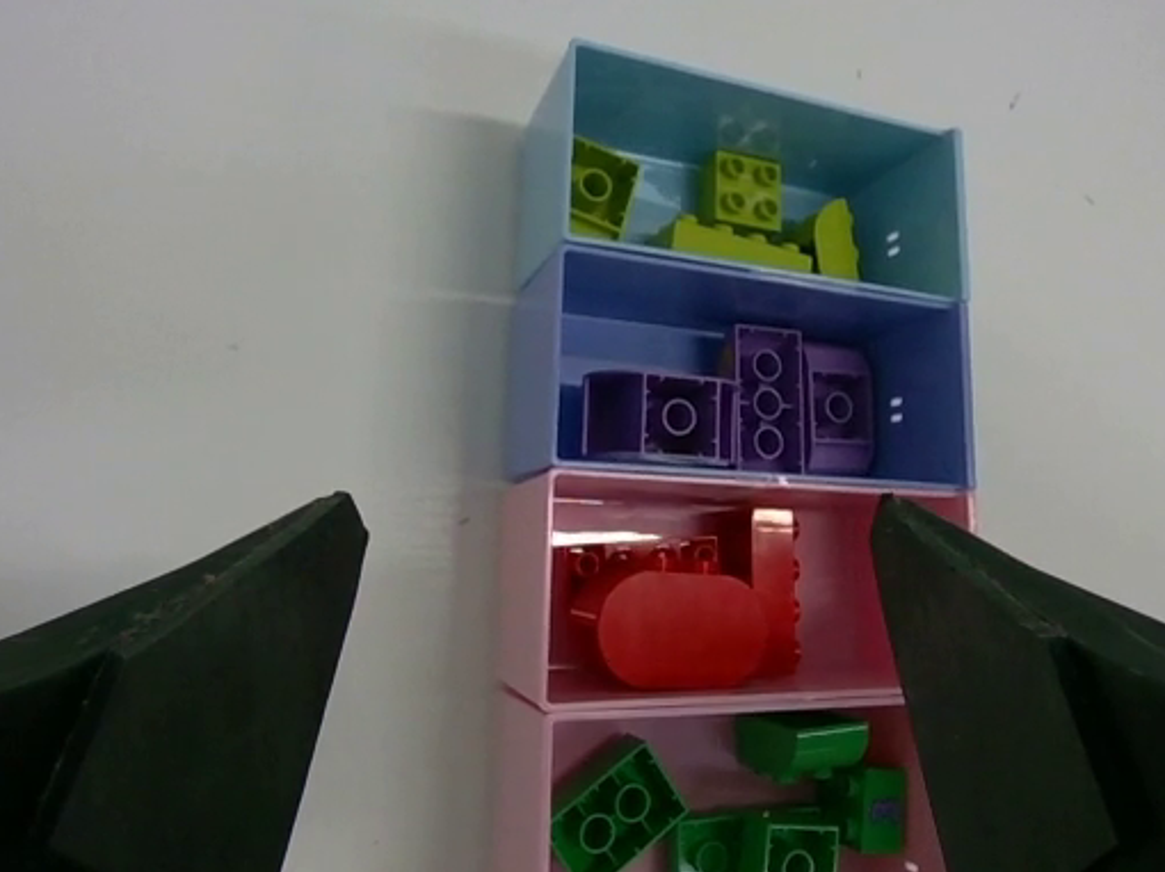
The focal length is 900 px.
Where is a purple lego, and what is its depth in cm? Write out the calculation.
Location: (640, 416)
Opposite edges: (584, 412), (730, 421)
Span in pixels = sqrt((730 - 584)^2 + (421 - 412)^2) = 146 px
Actual span: about 5.5 cm
Distance from the camera = focal length * actual span / span in pixels = 900 * 5.5 / 146 = 33.9 cm
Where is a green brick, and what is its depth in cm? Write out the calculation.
Location: (615, 806)
Opposite edges: (576, 772), (643, 853)
Span in pixels = sqrt((643 - 576)^2 + (853 - 772)^2) = 105 px
Actual span: about 3.7 cm
Distance from the camera = focal length * actual span / span in pixels = 900 * 3.7 / 105 = 31.7 cm
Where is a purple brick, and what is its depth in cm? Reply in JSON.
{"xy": [764, 354], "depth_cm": 37.3}
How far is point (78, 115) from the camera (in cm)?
31.0
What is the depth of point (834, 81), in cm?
43.9
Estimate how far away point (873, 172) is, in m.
0.398
